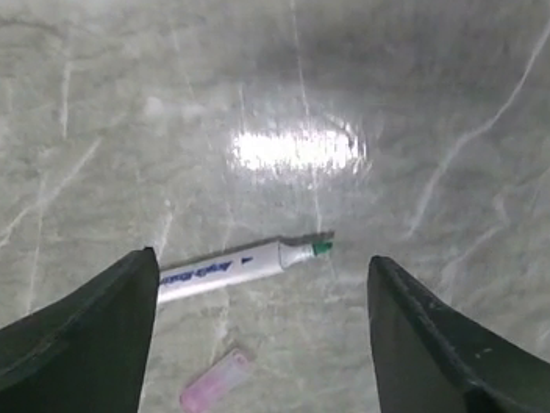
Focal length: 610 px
The z-distance from the camera to the point at column 194, row 365 is 280 mm.
The point at column 291, row 183 lies at roughly 233 mm from the camera.
The distance between the lens and the point at column 269, row 7 is 206 mm.
Relative to the camera, the point at column 536, row 287 sits at a depth of 235 mm.
The image puts the point at column 142, row 3 at a depth of 213 mm.
